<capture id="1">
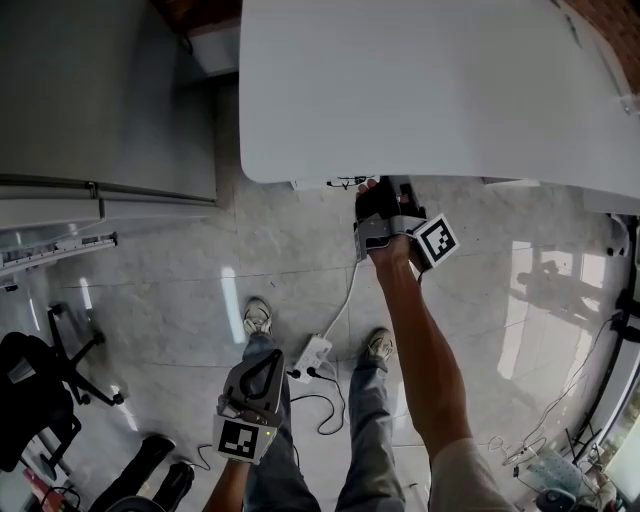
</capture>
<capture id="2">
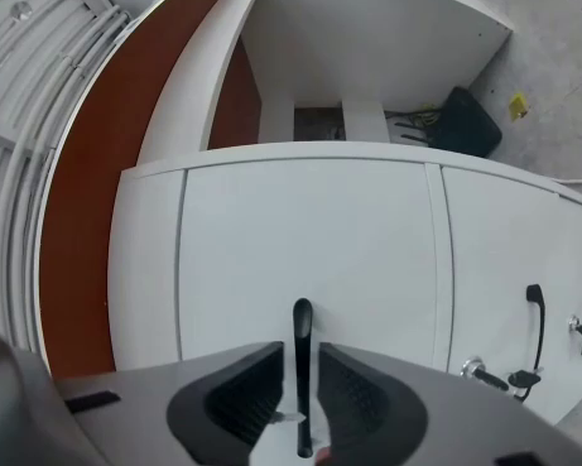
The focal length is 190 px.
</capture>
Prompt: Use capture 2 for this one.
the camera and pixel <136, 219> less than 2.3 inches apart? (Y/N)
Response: N

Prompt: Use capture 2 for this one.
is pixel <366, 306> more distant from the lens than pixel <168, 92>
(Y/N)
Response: N

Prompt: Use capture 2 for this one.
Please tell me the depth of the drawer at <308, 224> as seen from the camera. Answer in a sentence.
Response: The drawer at <308, 224> has a depth from the camera of 4.5 inches.

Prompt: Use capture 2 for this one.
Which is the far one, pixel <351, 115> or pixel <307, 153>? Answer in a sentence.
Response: Comparing pixel <307, 153> and pixel <351, 115>, the more distant object is pixel <351, 115>.

